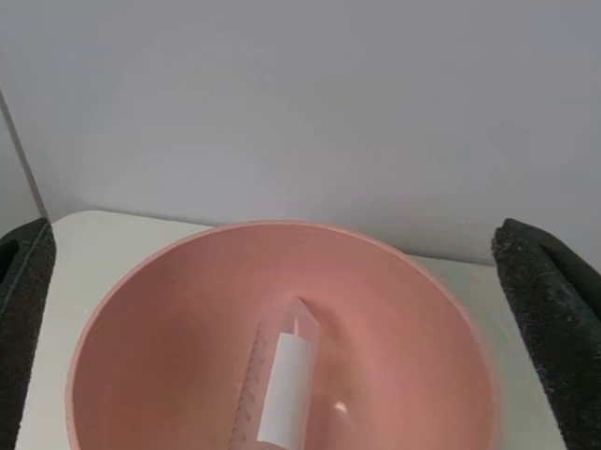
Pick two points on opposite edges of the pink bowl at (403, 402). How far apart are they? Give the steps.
Real size ≈ 14.5 cm
Edge pixels: (67, 396), (496, 401)
Size in the image = √((496 - 67)² + (401 - 396)²) = 429 px
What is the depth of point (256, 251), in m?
0.272
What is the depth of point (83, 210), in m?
0.389
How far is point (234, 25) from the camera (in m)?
0.268
